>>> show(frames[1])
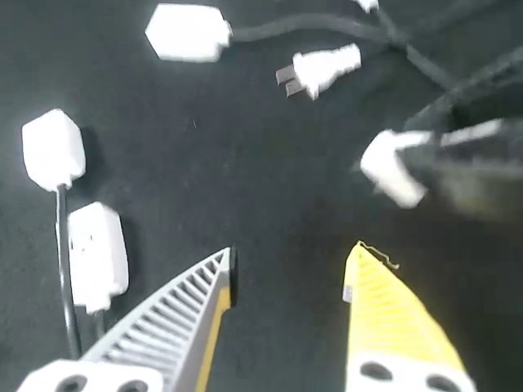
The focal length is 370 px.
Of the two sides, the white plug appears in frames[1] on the left.
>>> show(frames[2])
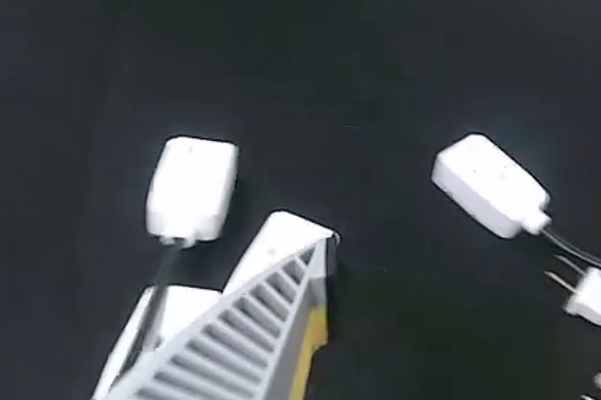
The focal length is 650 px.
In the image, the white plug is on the left.
